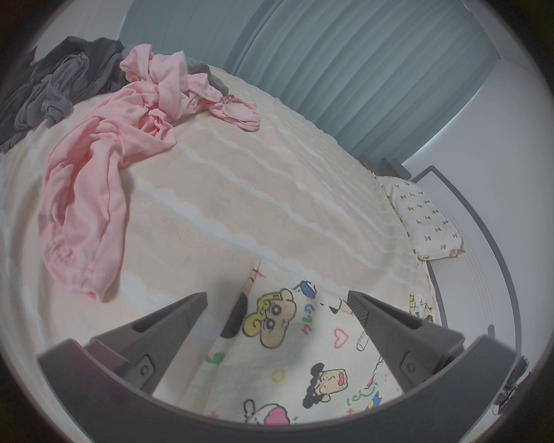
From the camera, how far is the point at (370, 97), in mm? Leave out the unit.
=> 820
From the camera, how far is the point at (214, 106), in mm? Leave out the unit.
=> 240
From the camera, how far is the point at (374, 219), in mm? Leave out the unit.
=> 399
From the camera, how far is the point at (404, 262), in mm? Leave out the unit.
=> 374
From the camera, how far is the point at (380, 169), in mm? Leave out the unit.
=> 1282
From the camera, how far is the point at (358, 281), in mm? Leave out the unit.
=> 189
